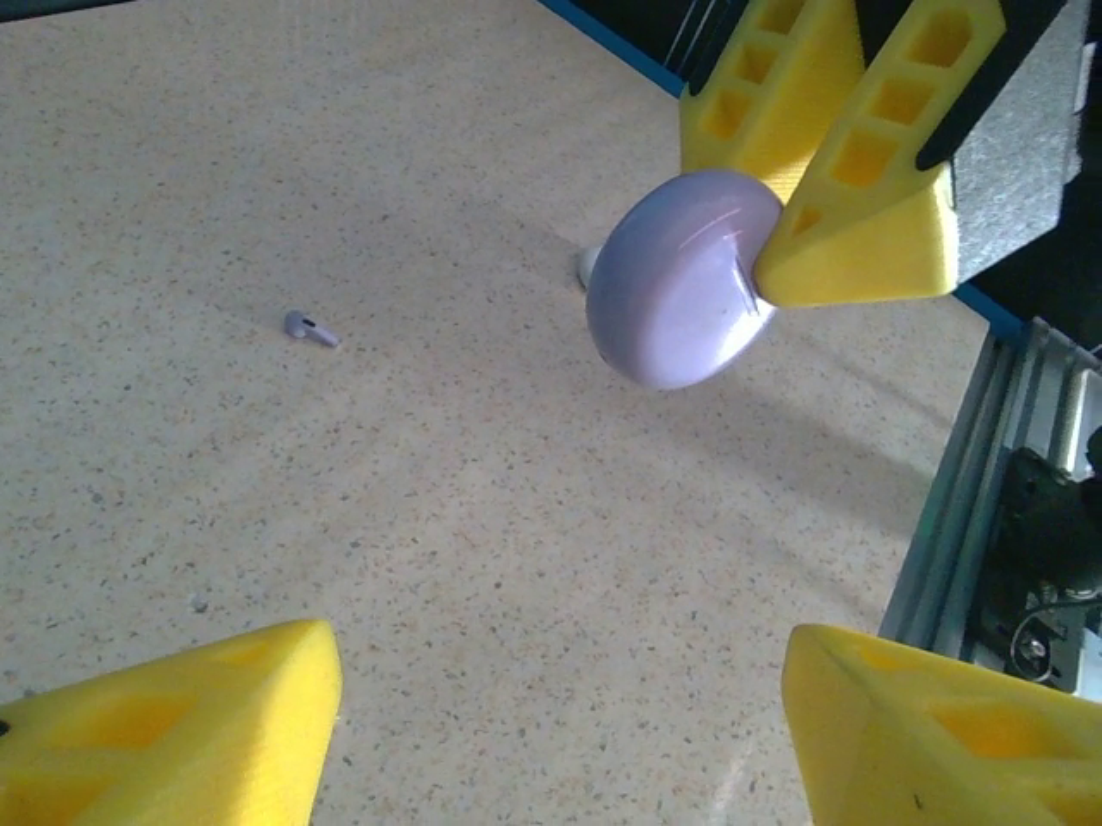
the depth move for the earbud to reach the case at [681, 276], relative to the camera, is closer
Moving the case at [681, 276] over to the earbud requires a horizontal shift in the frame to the left.
